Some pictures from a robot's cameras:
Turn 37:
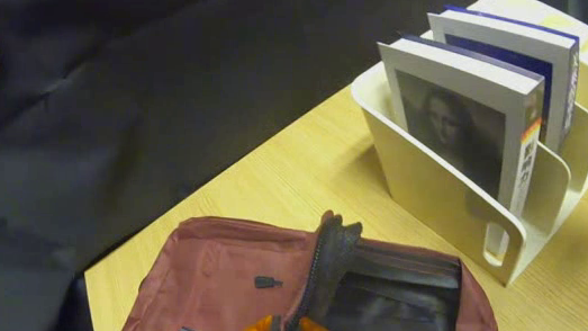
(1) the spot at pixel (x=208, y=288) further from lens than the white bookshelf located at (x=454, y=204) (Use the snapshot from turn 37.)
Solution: Yes
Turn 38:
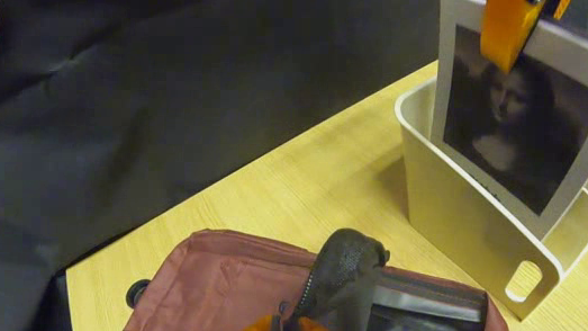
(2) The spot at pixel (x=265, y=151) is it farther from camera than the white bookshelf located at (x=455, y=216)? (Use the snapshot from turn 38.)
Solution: Yes
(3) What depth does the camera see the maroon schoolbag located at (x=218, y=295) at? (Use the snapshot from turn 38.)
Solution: 35.1cm
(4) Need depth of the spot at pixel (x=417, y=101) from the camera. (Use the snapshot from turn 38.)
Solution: 36.8cm
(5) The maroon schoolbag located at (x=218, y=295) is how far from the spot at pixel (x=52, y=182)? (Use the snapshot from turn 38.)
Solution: 29.6cm
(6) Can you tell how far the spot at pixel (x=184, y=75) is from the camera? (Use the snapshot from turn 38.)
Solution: 42.6cm
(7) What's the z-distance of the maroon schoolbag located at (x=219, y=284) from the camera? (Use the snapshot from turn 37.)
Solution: 38.6cm
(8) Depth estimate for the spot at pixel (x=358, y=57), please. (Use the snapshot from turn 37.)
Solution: 63.3cm
